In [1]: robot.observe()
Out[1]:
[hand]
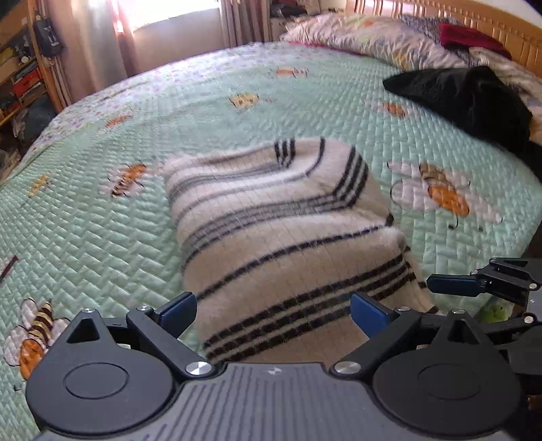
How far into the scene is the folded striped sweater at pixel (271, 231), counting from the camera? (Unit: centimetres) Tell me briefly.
That's 19.9 centimetres.

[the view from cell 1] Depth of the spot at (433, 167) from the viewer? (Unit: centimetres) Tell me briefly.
34.0 centimetres from the camera.

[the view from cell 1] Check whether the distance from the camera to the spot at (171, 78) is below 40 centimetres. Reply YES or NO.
NO

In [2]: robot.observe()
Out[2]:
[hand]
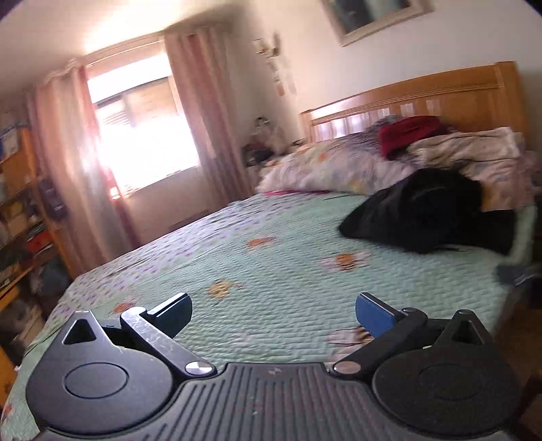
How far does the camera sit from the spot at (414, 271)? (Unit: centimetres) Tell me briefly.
It's roughly 50.5 centimetres from the lens.

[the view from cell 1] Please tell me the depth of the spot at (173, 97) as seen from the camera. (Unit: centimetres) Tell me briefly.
Around 65.6 centimetres.

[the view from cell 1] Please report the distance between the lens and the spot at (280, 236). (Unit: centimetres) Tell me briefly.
Maybe 19.4 centimetres.

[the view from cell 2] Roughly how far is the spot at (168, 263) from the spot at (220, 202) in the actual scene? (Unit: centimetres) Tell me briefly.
It's about 158.8 centimetres.

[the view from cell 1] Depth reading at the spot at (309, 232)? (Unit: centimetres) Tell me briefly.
It's 19.7 centimetres away.

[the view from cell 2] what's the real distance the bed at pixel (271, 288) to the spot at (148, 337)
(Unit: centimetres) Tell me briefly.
I'd say 58.6 centimetres.

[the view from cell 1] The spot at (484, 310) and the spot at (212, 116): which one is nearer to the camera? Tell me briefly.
The spot at (484, 310), I think.

